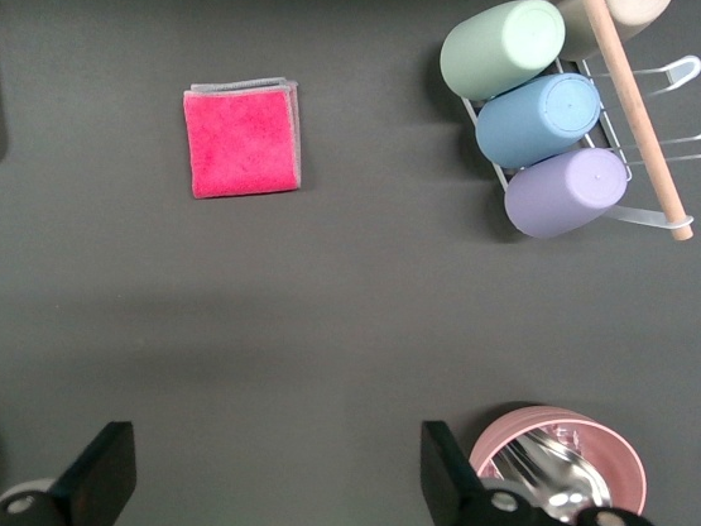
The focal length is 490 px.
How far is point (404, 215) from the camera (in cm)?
56.7
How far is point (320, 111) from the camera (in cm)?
54.3
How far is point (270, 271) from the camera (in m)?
0.58
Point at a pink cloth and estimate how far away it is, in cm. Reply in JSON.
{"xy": [241, 124], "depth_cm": 53.0}
